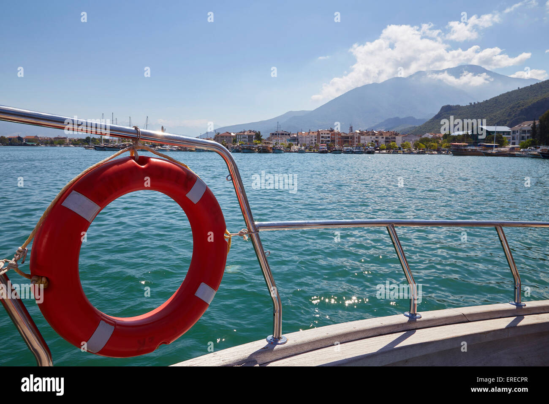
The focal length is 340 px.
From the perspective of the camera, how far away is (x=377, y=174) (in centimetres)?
3269

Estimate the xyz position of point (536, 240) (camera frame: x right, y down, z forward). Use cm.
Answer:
(701, 102, 902)

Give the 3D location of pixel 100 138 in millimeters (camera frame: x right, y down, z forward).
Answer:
(-764, -279, 1482)

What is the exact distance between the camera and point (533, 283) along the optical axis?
20.2 feet

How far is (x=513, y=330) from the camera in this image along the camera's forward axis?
1932mm

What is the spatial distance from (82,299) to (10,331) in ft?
11.2

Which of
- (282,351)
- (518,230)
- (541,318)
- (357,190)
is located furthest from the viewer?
(357,190)

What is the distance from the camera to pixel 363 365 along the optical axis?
5.23 ft

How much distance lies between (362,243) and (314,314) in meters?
3.77

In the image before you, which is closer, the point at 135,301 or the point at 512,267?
the point at 512,267

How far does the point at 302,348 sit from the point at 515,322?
1323 millimetres

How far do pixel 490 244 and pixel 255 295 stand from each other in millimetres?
6579

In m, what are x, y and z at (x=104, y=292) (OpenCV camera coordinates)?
(-2.41, 1.28, 4.79)

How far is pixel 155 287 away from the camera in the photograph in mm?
5012

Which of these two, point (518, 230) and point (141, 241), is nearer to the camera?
point (141, 241)

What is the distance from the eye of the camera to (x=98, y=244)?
709 centimetres

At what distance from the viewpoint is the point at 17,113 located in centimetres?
112

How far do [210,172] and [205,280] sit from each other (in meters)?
29.1

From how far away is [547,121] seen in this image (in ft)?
232

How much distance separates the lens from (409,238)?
8.65m

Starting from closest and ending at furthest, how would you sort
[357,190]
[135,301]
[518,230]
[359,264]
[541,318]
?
1. [541,318]
2. [135,301]
3. [359,264]
4. [518,230]
5. [357,190]

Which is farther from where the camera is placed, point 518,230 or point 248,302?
point 518,230
